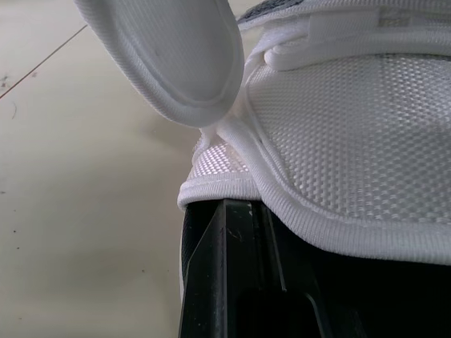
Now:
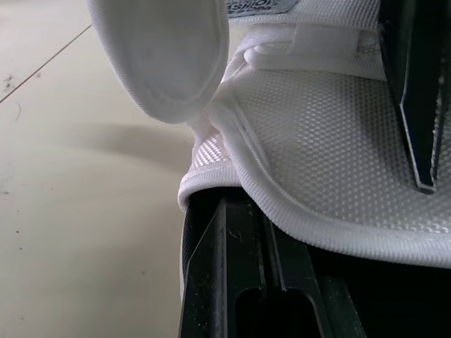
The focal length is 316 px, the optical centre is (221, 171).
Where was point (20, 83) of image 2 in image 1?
[16, 83]
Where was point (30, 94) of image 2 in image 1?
[26, 94]
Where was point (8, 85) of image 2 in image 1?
[3, 84]
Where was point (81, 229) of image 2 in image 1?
[80, 229]
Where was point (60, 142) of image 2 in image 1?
[57, 142]
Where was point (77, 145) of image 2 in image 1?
[75, 144]
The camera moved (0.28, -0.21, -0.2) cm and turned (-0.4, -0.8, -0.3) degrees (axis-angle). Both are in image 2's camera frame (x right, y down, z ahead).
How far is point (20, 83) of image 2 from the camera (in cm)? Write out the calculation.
Same point in image 1: (16, 83)
Lens distortion: small
Corrected for the turn = (16, 83) rotated by (0.4, 0.8, 0.3) degrees = (22, 80)
Shift in y = 80 - 83 = -3 px, too small to triangulate
Depth ~ 23.0 cm
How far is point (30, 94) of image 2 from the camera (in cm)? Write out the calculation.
Same point in image 1: (26, 94)
Lens distortion: small
Corrected for the turn = (26, 94) rotated by (0.4, 0.8, 0.3) degrees = (32, 91)
Shift in y = 91 - 94 = -3 px, too small to triangulate
Depth ~ 22.0 cm
